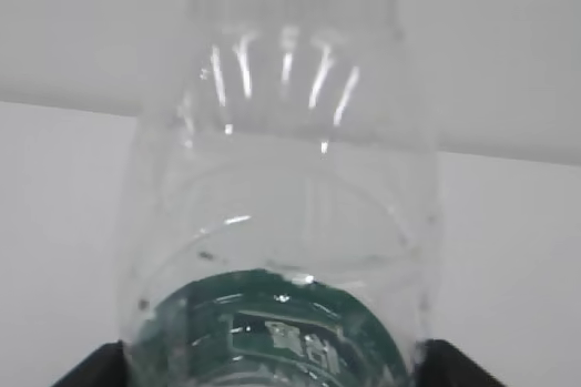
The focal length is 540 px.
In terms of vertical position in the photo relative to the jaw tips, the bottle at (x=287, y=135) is further up.
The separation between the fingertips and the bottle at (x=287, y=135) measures 29.9 centimeters.
